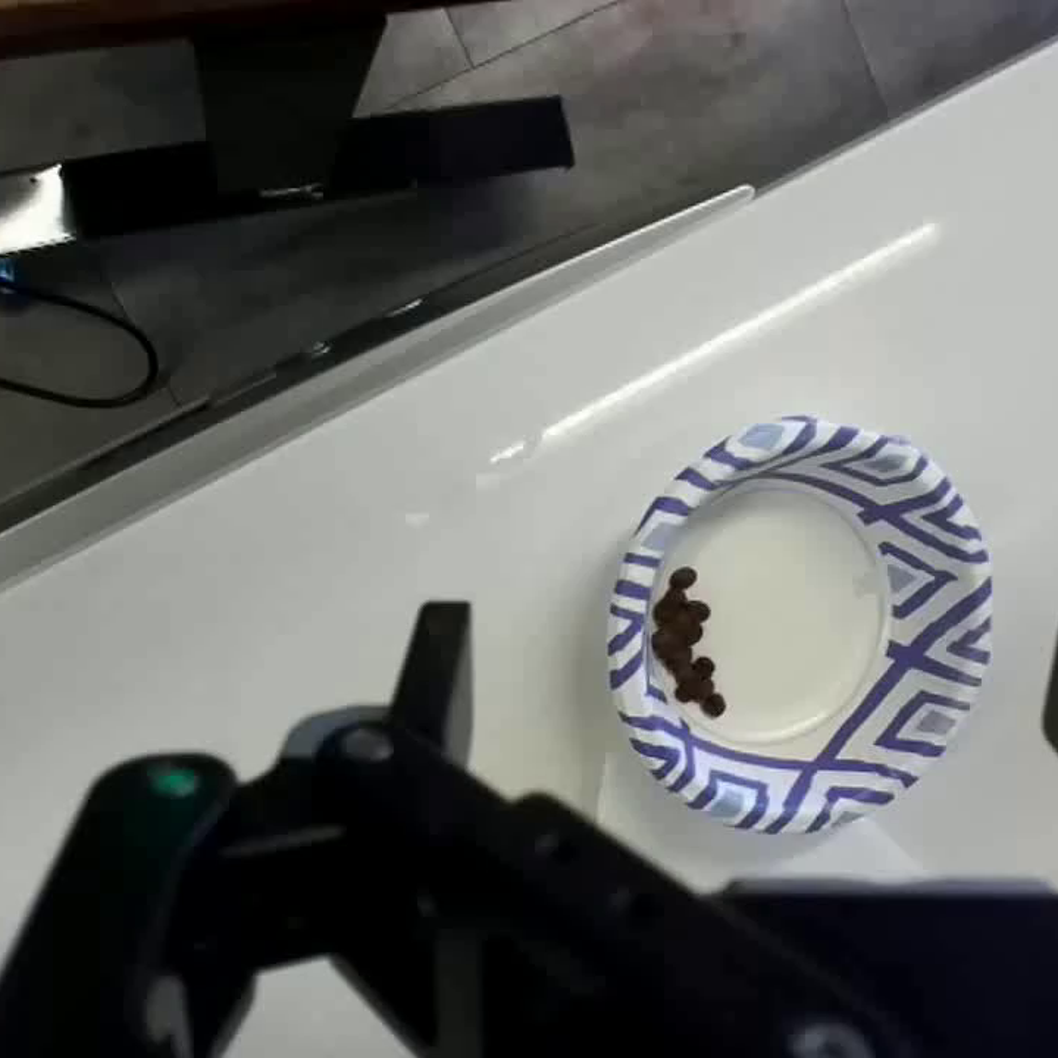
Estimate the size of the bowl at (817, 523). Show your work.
Physical span ≈ 15.0 cm
Opposite edges: (799, 416), (799, 832)
Apparent span = 832 - 416 = 416 px
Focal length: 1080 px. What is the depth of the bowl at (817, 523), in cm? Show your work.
Depth = focal length · physical span / apparent span = 1080 · 15.0 / 416 = 38.9 cm
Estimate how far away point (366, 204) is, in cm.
117.5
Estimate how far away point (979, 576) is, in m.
0.39
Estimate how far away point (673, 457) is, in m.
0.40
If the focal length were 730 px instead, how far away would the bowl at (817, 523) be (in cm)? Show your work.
Depth = focal length · physical span / apparent span = 730 · 15.0 / 416 = 26.3 cm
